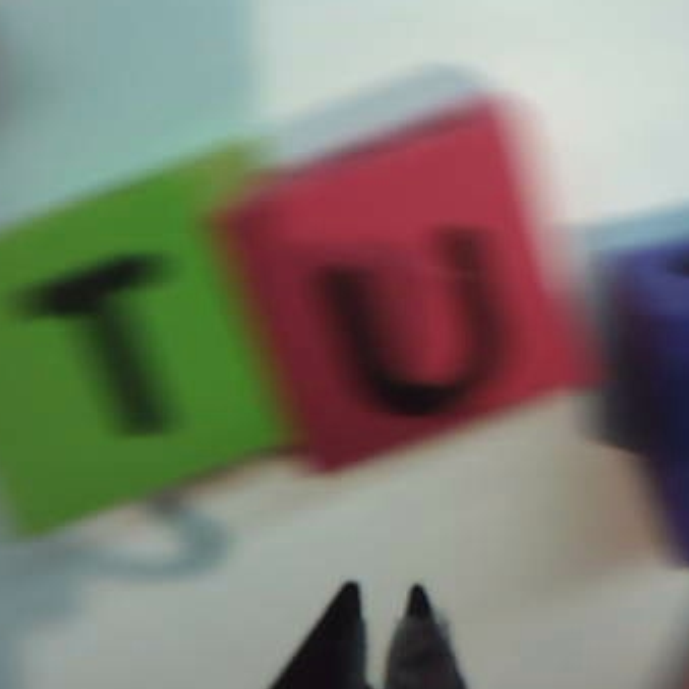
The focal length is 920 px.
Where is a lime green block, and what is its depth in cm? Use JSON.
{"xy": [96, 346], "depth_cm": 15.0}
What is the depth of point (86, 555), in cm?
21.3
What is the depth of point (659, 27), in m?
0.190
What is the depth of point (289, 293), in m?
0.149
